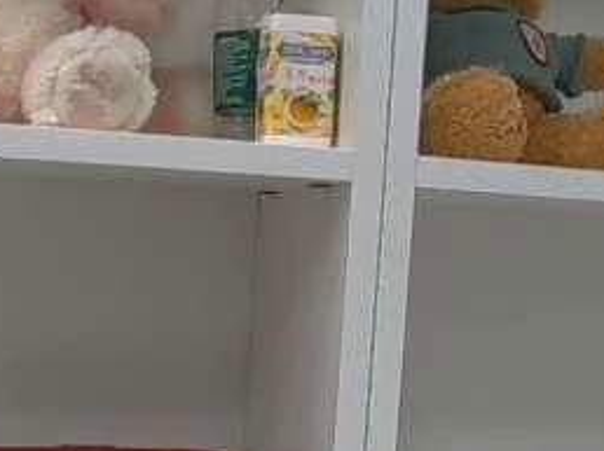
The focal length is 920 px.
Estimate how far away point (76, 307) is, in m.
0.732
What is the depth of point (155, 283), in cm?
74.2
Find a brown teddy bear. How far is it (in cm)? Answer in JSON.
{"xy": [499, 73], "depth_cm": 55.4}
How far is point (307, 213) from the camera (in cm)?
60.7
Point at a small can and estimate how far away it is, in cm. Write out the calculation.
Location: (298, 47)
Endpoints: (261, 78), (338, 81)
Size in pixels = √((338 − 261)² + (81 − 78)²) = 77 px
Physical size ≈ 4.6 cm
Depth = focal length × physical size / size in pixels = 920 × 4.6 / 77 = 55.0 cm
